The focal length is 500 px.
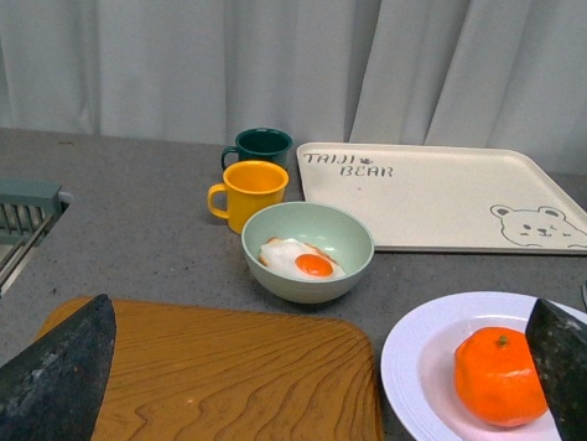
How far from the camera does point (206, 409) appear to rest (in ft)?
1.227

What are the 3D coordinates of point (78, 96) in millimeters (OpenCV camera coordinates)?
(-342, -198, 769)

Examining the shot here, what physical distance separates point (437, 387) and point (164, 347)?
9.04 inches

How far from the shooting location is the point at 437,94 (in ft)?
2.495

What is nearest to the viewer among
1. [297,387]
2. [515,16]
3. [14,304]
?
[297,387]

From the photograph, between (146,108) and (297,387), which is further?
(146,108)

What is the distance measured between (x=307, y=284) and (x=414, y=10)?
437 mm

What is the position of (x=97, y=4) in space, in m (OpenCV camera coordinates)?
(-0.279, -0.308, 0.689)

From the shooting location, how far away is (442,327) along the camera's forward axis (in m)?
0.449

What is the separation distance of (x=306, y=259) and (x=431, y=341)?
149 millimetres

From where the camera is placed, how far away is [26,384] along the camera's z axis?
7.0 cm

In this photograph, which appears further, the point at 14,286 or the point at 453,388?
the point at 14,286

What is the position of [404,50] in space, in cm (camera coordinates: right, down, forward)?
(15.6, -24.0, 70.4)

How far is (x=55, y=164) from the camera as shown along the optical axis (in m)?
0.712

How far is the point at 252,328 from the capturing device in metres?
0.448

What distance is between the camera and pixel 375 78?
725 mm

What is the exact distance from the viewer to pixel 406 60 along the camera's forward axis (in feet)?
2.340

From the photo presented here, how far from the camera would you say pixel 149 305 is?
46.2 centimetres

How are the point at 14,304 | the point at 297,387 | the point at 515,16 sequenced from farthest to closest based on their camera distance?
the point at 515,16 > the point at 14,304 > the point at 297,387

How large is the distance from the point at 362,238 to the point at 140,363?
0.249 m

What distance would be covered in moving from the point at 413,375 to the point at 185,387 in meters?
0.182

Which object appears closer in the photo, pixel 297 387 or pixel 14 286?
pixel 297 387

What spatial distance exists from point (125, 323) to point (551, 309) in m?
0.406
